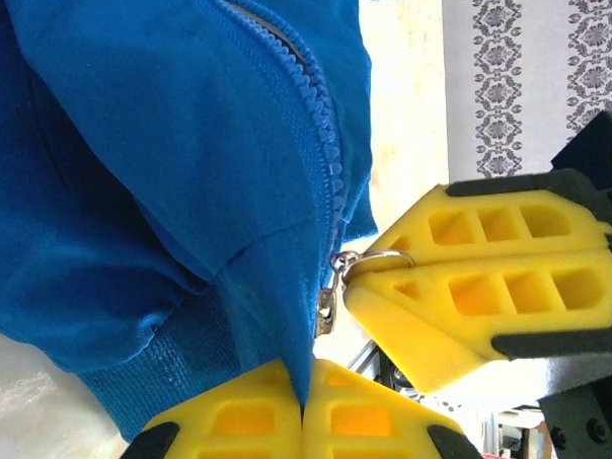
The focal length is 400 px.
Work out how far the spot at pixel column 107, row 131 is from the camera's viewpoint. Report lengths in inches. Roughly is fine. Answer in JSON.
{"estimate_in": 4}
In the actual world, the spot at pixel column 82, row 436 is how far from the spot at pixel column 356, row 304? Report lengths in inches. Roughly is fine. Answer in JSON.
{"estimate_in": 5}
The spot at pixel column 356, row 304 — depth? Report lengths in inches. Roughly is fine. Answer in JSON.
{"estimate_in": 4}
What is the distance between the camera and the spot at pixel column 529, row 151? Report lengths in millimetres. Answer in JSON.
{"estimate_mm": 661}
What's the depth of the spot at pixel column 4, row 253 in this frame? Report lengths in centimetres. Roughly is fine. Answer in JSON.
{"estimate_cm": 11}
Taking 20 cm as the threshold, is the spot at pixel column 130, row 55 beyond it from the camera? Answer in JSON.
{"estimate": false}
